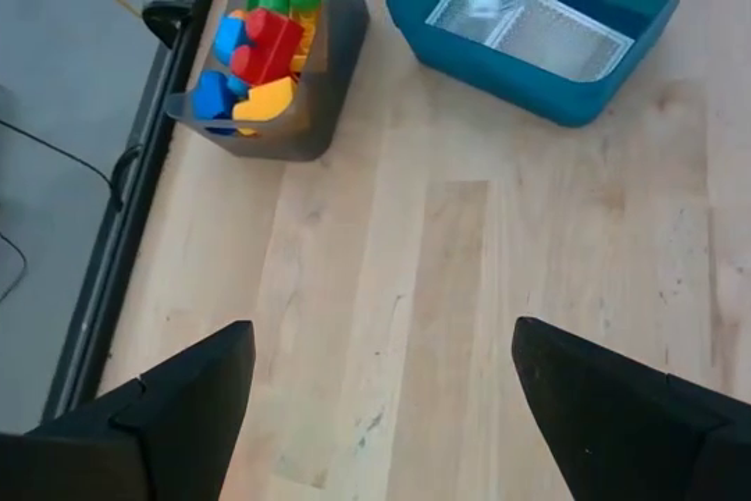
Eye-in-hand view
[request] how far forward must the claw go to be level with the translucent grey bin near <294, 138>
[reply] Projected onto the approach axis, the distance from the fingertips to the translucent grey bin near <294, 138> comes to 30.1 centimetres.
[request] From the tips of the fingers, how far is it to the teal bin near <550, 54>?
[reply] The gap between the jaw tips and the teal bin near <550, 54> is about 31.3 centimetres.
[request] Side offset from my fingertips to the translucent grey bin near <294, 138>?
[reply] Lining my fingers up with the translucent grey bin near <294, 138> takes a sideways move of 4.9 centimetres to the left.
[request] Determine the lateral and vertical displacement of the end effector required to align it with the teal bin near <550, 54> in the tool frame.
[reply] The in-plane displacement from the gripper axis to the teal bin near <550, 54> amounts to 14.5 centimetres to the right and 8.2 centimetres up.
